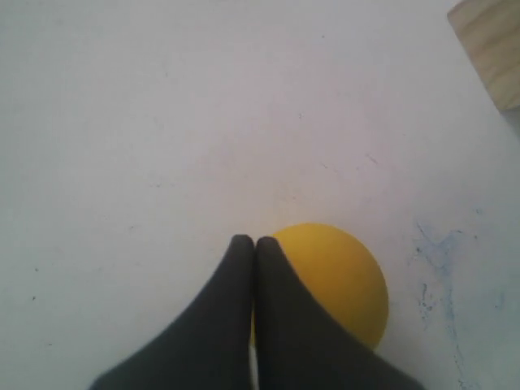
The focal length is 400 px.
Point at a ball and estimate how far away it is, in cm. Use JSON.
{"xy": [345, 280], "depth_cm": 14.6}
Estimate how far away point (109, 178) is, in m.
0.195
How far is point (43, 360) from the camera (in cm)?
18.5
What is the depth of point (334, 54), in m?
0.213
